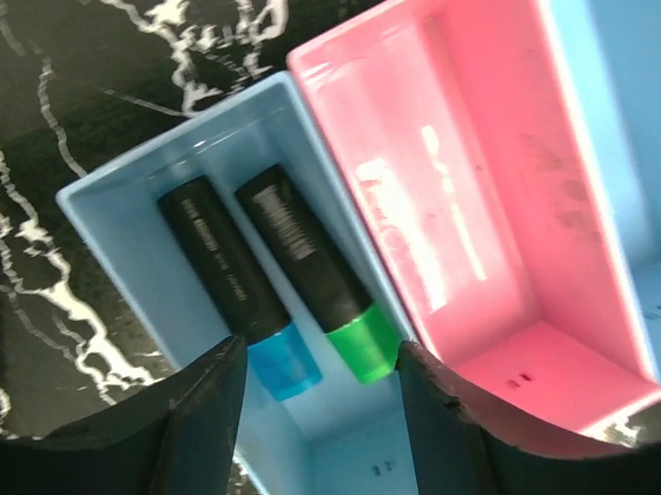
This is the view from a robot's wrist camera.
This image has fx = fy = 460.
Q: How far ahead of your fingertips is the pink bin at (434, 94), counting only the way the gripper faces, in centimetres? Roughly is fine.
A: 11
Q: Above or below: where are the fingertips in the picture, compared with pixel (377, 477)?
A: above
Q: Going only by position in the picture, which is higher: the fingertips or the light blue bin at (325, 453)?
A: the fingertips
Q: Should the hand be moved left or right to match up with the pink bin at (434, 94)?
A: right
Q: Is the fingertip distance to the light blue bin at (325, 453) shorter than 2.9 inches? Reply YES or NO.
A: NO
